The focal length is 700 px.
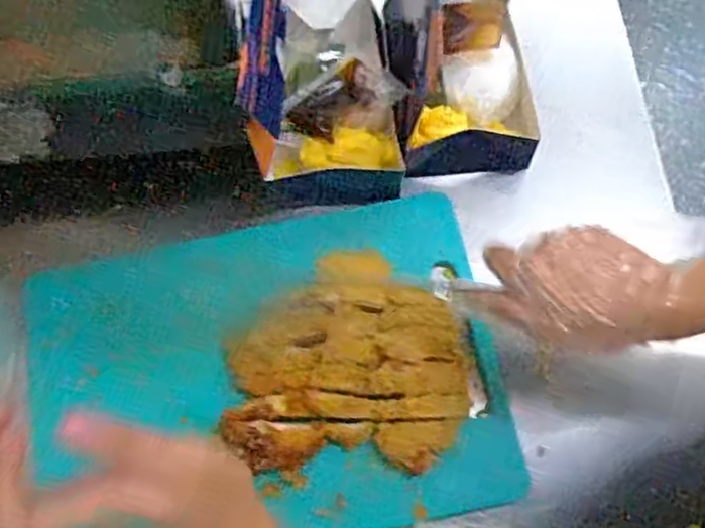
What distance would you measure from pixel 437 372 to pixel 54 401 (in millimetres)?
280

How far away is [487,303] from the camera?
44.9cm

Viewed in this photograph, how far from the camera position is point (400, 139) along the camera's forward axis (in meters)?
0.553

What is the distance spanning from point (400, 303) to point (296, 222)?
0.115 m

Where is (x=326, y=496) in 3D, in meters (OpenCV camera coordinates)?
(-0.018, 0.164, 0.492)

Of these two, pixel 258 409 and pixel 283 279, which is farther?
pixel 283 279

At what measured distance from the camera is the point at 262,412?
506mm

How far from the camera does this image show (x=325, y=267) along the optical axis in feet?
1.759

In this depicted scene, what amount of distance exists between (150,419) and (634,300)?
0.344 meters

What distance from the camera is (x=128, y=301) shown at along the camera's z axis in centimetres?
55.0

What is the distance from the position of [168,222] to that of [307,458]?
0.724 ft

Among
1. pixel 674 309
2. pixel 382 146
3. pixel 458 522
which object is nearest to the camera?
pixel 674 309

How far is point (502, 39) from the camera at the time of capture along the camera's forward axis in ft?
1.863

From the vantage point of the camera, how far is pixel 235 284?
558 mm

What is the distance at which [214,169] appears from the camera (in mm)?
572

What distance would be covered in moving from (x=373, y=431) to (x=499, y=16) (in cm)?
34.5

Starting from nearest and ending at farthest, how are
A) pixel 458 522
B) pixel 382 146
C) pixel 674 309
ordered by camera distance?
pixel 674 309 < pixel 458 522 < pixel 382 146

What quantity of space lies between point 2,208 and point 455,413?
0.374 m

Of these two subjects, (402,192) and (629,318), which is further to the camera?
(402,192)

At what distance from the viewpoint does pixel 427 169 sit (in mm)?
580

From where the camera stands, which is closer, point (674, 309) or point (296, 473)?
point (674, 309)

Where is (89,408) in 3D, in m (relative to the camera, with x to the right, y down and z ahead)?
(-0.192, 0.106, 0.511)

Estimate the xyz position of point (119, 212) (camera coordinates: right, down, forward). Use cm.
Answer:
(-18.7, -4.2, 55.9)
